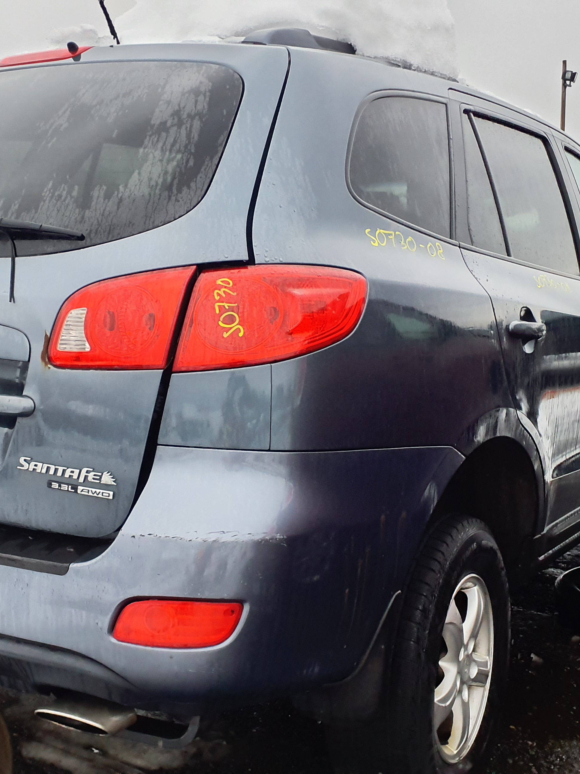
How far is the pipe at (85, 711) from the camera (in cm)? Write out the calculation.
Endpoints: (45, 704), (131, 725)
Actual size ≈ 15.3 cm
Apparent size = √((131 - 45)² + (725 - 704)²) = 89 px
Focal length ≈ 910 px
Distance from the camera = focal length × actual size / apparent size = 910 × 15.3 / 89 = 156.4 cm
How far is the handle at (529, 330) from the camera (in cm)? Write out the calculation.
Endpoints: (508, 329), (545, 332)
Actual size ≈ 8.6 cm
Apparent size = √((545 - 508)² + (332 - 329)²) = 37 px
Distance from the camera = focal length × actual size / apparent size = 910 × 8.6 / 37 = 211.5 cm
